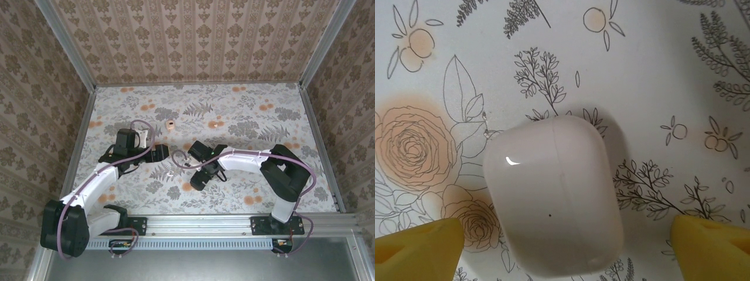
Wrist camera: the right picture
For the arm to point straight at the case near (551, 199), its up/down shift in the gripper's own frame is 2 centimeters up.
